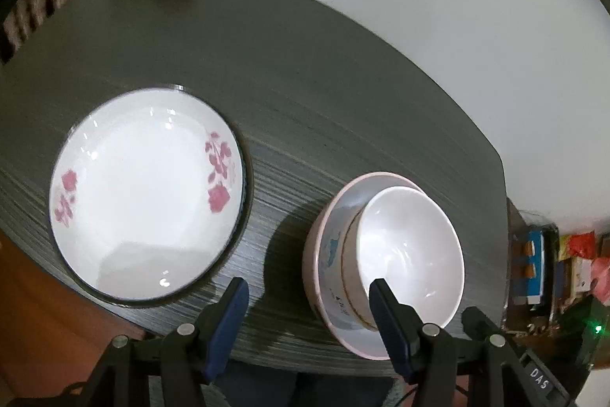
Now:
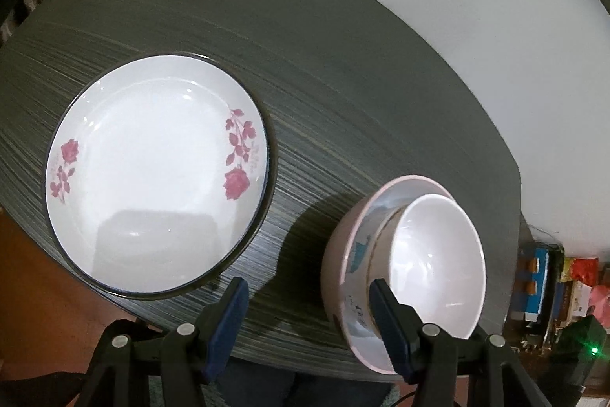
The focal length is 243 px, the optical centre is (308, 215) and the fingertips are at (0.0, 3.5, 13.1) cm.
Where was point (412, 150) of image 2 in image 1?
[386, 152]
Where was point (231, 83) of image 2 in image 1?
[206, 109]
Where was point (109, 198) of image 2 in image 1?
[110, 221]
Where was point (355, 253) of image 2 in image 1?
[330, 249]
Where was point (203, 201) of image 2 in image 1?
[191, 217]
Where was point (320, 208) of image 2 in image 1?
[298, 214]
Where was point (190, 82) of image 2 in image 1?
[170, 112]
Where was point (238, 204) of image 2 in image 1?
[221, 216]
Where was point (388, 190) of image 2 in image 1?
[354, 188]
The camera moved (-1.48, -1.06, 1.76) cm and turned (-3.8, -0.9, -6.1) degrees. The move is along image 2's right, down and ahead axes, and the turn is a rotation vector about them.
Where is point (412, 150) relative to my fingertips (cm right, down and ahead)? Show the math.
Match in image 1: (386, 152)
Lens distortion: too large to triangulate
Estimated depth ≈ 27.7 cm
Right of the camera ≈ 13.0 cm
Down from the camera ≈ -8.1 cm
From the fingertips = (right, down, depth) − fingertips = (13.0, -8.1, 27.7) − (0.0, 3.5, 13.1) = (13.0, -11.6, 14.6) cm
Would the fingertips close on that exact spot? no
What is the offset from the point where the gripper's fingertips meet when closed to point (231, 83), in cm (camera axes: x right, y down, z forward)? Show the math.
Match in image 1: (206, 109)
Lens distortion: too large to triangulate
Estimated depth ≈ 15.9 cm
Right of the camera ≈ -5.9 cm
Down from the camera ≈ -10.0 cm
From the fingertips = (right, down, depth) − fingertips = (-5.9, -10.0, 15.9) − (0.0, 3.5, 13.1) = (-5.9, -13.5, 2.8) cm
Would the fingertips close on that exact spot? no
